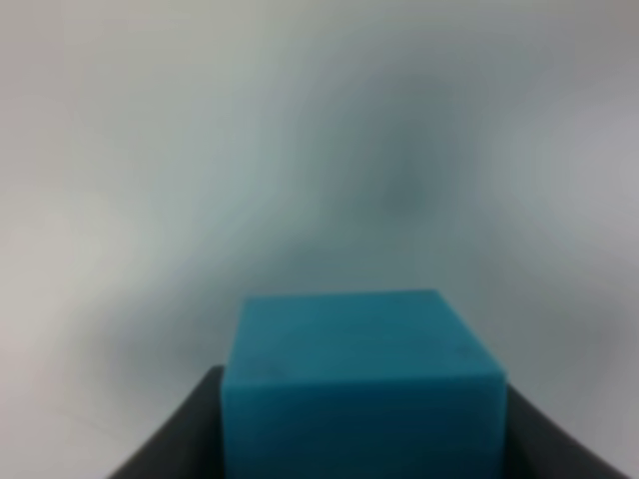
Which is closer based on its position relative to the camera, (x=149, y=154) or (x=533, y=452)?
(x=533, y=452)

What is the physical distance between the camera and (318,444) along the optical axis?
9.2cm

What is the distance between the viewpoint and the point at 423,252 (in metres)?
0.18

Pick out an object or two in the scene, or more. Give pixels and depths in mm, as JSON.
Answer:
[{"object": "blue cube", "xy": [360, 384], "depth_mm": 92}]

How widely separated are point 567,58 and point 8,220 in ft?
0.54

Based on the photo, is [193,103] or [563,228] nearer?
[193,103]

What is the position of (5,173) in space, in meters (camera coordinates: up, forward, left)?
(0.018, 0.160, 0.082)

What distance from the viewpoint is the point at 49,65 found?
158 millimetres

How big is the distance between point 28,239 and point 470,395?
12.4 centimetres

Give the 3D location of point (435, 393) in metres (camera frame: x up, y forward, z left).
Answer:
(-0.023, 0.094, -0.018)

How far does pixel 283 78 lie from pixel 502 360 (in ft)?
0.36

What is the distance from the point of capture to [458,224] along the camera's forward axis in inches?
7.24

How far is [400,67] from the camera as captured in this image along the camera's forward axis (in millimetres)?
174

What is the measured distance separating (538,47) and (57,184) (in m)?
0.14

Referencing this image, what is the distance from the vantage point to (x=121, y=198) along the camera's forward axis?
16.6 centimetres

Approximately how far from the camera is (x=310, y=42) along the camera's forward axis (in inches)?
6.64

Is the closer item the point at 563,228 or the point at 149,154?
the point at 149,154

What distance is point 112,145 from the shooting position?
16.3 centimetres
